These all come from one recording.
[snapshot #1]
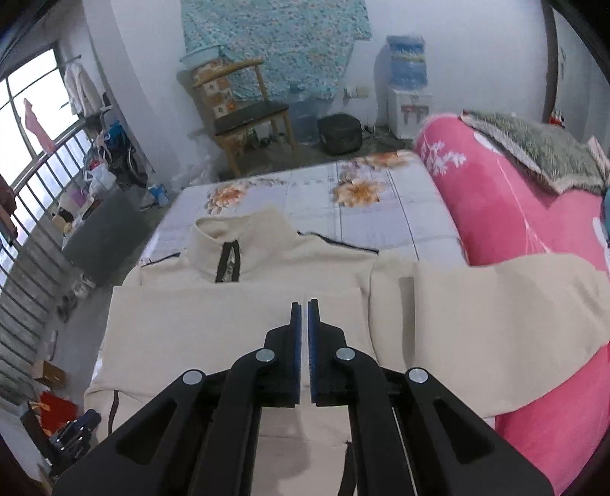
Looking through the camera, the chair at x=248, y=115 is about 108.3 cm away.
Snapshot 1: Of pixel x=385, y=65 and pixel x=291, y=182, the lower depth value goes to pixel x=291, y=182.
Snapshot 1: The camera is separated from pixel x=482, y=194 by 27.9 cm.
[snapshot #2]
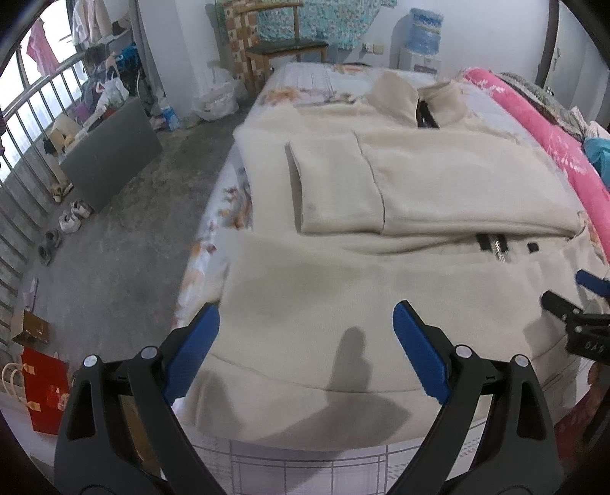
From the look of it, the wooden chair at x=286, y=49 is 89.9 cm from the camera.
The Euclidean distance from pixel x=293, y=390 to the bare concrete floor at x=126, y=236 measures 104.8 cm.
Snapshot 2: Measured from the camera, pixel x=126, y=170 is 96.1 cm away.
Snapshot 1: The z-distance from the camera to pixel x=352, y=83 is 133.0 cm.
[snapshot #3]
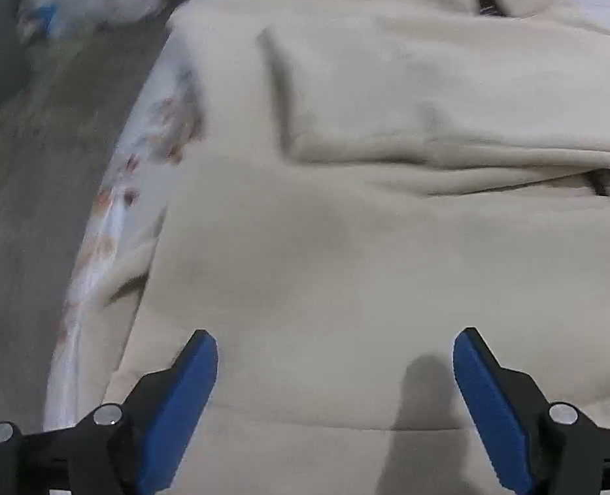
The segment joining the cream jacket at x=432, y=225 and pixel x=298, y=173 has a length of 5.7 cm.
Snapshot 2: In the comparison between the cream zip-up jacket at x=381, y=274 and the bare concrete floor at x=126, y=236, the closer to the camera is the cream zip-up jacket.
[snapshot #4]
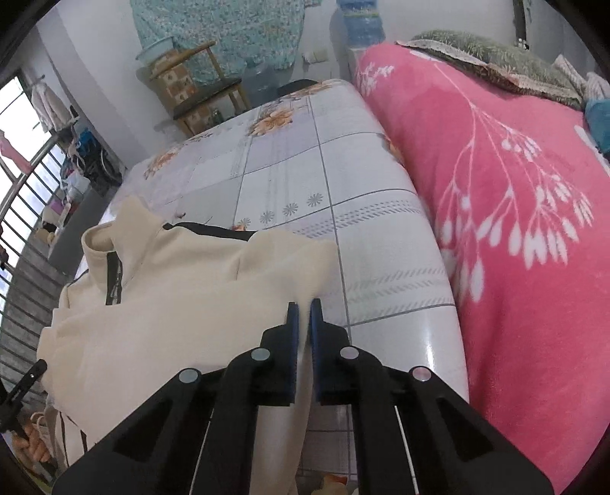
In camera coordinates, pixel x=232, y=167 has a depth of 29.1 cm.
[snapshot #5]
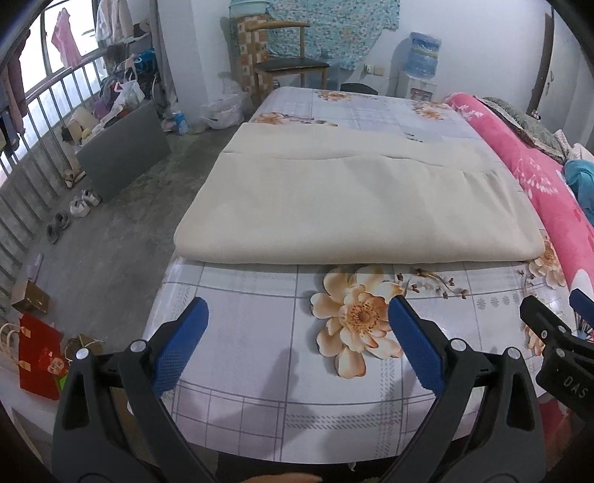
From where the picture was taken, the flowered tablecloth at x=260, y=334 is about 18.7 cm away.
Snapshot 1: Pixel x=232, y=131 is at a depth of 101.6 cm.
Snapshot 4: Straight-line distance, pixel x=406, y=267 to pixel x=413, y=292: 1.7 cm.
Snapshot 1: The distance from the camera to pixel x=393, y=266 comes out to 27.5 cm.
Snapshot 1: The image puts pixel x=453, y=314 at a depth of 19.5 cm.
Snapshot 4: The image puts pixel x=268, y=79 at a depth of 129.1 cm.
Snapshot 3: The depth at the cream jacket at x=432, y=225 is 15.4 cm.
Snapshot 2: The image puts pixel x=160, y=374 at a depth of 6.0 cm.
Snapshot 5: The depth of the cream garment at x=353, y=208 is 23.4 cm.
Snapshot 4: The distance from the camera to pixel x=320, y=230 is 17.8 cm.
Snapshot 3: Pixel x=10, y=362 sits 59.0 cm from the camera.
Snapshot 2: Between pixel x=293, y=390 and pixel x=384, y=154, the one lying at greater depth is pixel x=384, y=154.
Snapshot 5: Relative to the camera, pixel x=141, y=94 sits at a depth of 93.4 cm.
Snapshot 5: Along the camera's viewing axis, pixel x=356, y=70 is 149.1 cm out.
